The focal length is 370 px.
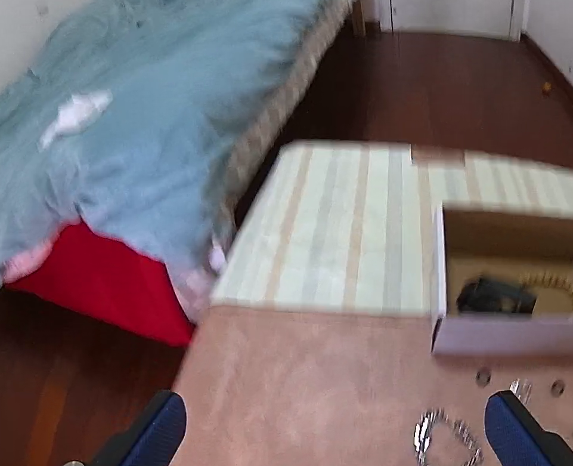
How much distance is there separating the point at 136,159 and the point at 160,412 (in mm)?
375

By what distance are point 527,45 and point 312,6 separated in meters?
1.78

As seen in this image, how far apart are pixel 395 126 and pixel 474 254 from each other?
3.494 ft

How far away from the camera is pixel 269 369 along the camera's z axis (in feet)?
1.05

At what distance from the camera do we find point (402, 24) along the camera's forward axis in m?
2.04

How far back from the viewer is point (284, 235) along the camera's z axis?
0.43 meters

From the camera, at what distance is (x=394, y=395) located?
0.28 metres

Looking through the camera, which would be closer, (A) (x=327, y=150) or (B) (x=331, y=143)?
(A) (x=327, y=150)

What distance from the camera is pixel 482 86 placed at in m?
1.44

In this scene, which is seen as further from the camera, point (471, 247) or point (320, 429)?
point (471, 247)

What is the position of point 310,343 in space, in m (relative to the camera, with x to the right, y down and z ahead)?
(0.022, 0.103, 0.329)

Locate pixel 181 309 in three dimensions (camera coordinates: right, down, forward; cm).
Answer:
(-17.1, 11.8, 56.3)

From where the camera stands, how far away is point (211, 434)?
0.944 feet

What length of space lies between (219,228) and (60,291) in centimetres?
47.3

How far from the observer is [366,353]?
31.0 cm

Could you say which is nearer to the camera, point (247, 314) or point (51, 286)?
point (247, 314)

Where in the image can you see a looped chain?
[446, 447]

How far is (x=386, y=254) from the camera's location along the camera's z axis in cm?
37.9
